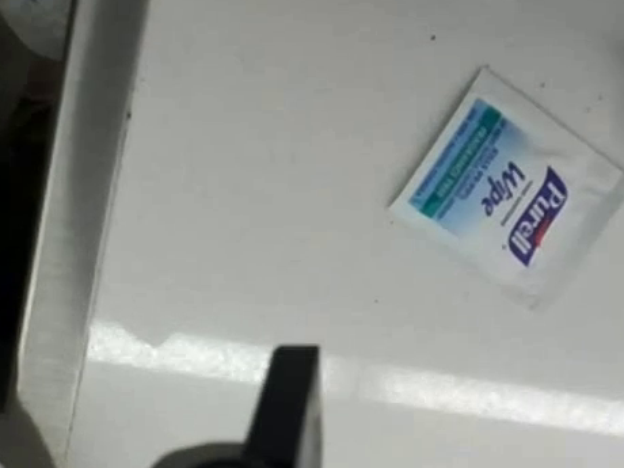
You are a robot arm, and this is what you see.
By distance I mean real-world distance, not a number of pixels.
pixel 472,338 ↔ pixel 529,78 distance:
3 inches.
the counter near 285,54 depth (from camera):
11 inches.
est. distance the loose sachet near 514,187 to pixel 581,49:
2 inches.
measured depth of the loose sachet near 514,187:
12 inches.
